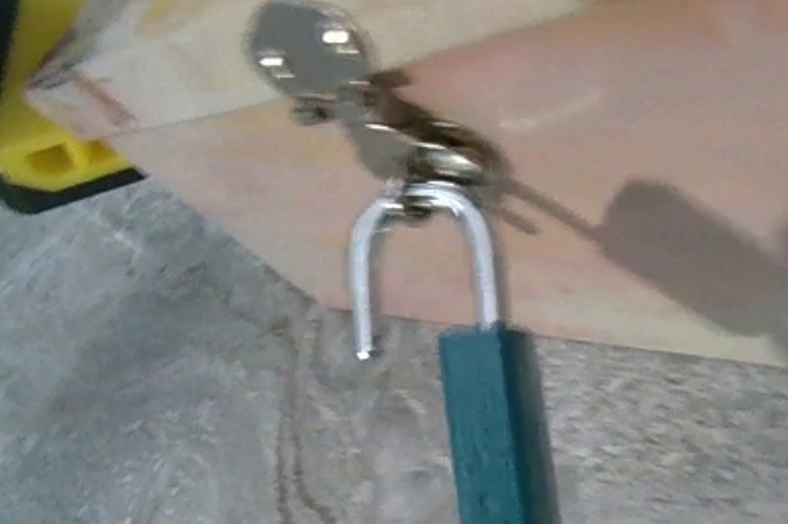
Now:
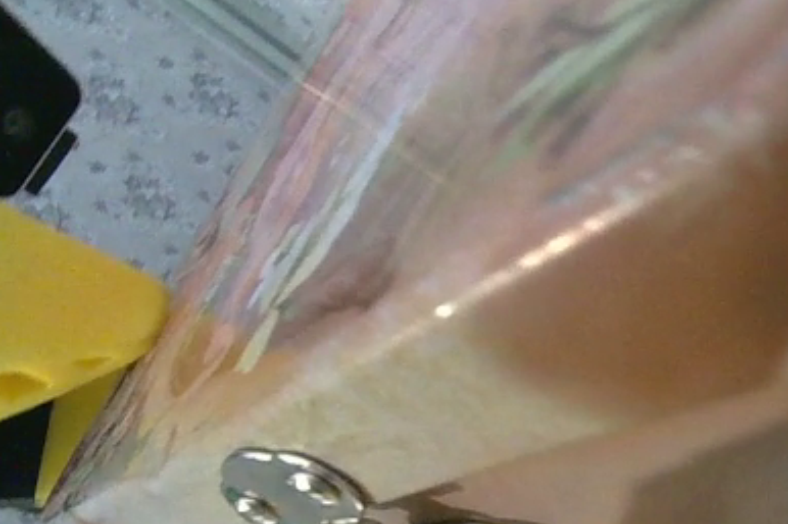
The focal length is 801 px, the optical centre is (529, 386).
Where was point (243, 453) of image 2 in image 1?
moved
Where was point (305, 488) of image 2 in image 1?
moved
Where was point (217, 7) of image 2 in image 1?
out of view
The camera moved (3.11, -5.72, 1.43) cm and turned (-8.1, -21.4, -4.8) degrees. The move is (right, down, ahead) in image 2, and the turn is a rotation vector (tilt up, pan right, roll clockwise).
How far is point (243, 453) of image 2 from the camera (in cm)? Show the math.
In image 1: it moved, so can't triangulate
Estimated depth ≈ 7.9 cm
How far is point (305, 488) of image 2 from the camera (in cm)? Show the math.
In image 1: it moved, so can't triangulate
Estimated depth ≈ 8.1 cm
